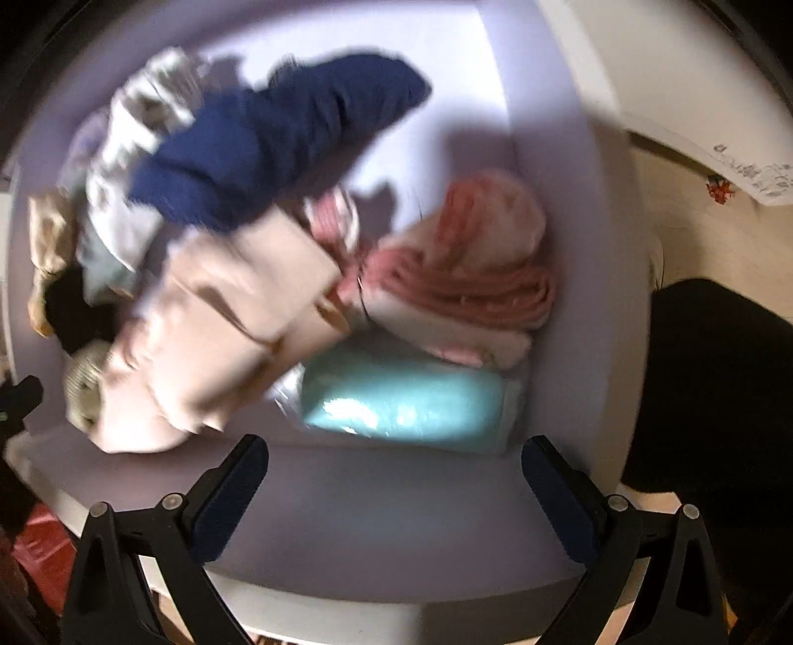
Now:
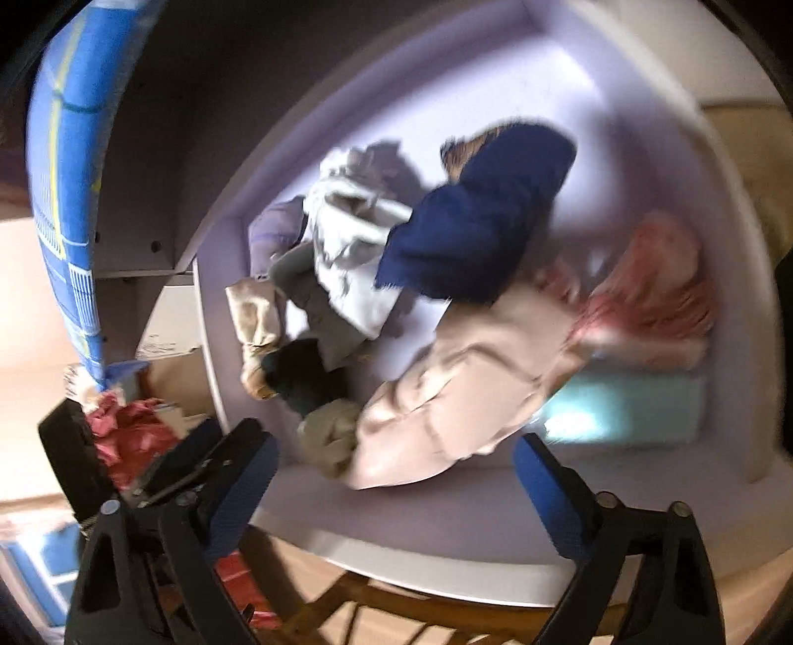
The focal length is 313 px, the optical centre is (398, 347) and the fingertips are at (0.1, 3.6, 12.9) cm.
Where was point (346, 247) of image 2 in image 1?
[127, 159]
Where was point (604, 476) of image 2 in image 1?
[370, 476]
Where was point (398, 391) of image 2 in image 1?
[131, 335]
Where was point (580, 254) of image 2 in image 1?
[387, 209]
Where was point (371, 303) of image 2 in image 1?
[126, 224]
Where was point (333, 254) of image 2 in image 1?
[108, 163]
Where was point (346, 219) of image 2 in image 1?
[132, 122]
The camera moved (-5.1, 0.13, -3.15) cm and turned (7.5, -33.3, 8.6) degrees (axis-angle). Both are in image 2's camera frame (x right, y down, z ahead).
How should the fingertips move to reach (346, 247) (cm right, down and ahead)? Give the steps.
Same point in image 1: (127, 159)
Lens distortion: too large to triangulate
Depth ~ 24.6 cm
Right of the camera ~ -4.3 cm
Down from the camera ~ -8.2 cm
Offset = (right, down, depth) - fingertips = (-4.3, -8.2, 24.6) - (0.1, 3.6, 12.9) = (-4.4, -11.8, 11.7) cm
If I closed now, would that point be between the fingertips? no
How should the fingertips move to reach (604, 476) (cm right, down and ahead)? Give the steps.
Same point in image 1: (370, 476)
Lens distortion: too large to triangulate
Depth ~ 15.4 cm
Right of the camera ~ 13.1 cm
Down from the camera ~ 8.1 cm
Offset = (right, down, depth) - fingertips = (13.1, 8.1, 15.4) - (0.1, 3.6, 12.9) = (13.0, 4.5, 2.5) cm
If I closed now, would that point be between the fingertips? no
